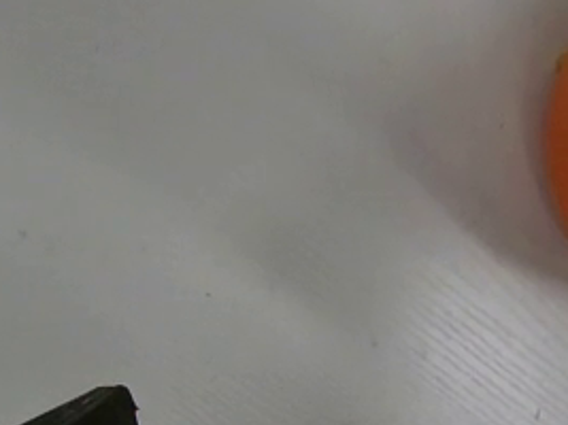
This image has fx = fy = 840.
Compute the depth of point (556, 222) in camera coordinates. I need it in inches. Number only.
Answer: 14.5
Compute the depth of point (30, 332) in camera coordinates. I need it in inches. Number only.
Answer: 12.1
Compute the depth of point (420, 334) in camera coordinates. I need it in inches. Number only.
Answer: 13.7
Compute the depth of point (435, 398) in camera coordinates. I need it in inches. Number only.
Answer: 13.7
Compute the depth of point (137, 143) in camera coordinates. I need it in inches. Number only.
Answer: 12.6
